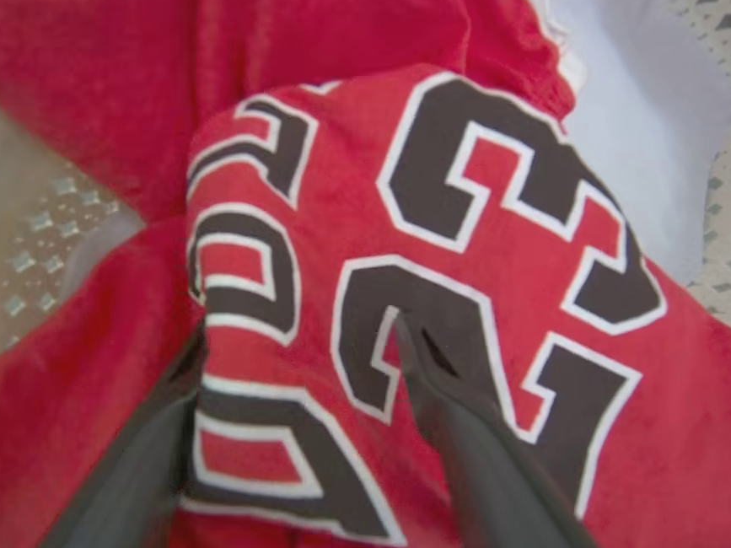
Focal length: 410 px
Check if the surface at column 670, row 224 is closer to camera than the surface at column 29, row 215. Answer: nope
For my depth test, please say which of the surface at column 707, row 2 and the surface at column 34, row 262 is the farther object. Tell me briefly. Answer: The surface at column 707, row 2, by depth.
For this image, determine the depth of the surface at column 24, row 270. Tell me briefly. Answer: It's about 12.3cm away.
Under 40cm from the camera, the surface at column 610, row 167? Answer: yep
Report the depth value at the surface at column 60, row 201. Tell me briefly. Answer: Looks like 12.9cm.
